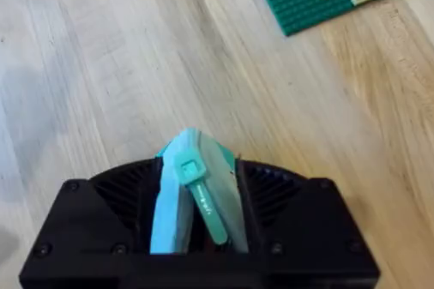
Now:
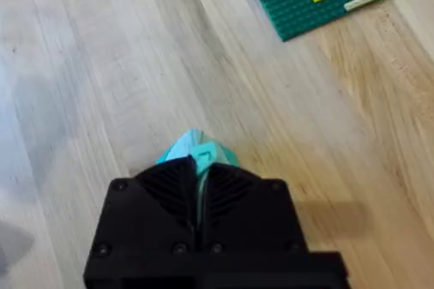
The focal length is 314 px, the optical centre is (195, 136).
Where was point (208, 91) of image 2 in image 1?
[207, 87]
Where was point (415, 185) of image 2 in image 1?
[422, 190]
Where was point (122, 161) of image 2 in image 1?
[113, 159]
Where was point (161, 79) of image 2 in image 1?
[157, 73]
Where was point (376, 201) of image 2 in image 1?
[381, 207]
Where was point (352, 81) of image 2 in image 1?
[358, 79]
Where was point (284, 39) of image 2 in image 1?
[287, 34]
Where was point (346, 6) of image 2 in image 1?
[354, 0]
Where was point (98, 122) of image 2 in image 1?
[89, 117]
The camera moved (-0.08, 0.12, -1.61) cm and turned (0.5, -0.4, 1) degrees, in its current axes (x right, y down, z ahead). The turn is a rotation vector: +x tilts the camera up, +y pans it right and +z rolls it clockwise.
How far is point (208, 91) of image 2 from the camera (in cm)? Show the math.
Same point in image 1: (207, 87)
Lens distortion: small
Without the rotation = (207, 87) rotated by (-0.5, 0.4, -1) degrees = (208, 90)
Shift in y = 90 - 91 = -1 px, too small to triangulate
Depth ≈ 31.9 cm
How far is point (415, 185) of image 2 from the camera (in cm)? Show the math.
Same point in image 1: (422, 190)
Lens distortion: small
Without the rotation = (422, 190) rotated by (-0.5, 0.4, -1) degrees = (427, 189)
Shift in x = 427 - 415 = 12 px
Pixels from centre = 427 - 195 = 232 px
Depth = (focal length × move right - pixels from centre × move ahead) / shift = (314 × (-0.08) - 232 × (-1.61)) / 12 = (-25.12 - (-373.52)) / 12 = 348.4 / 12 = 29.0 cm
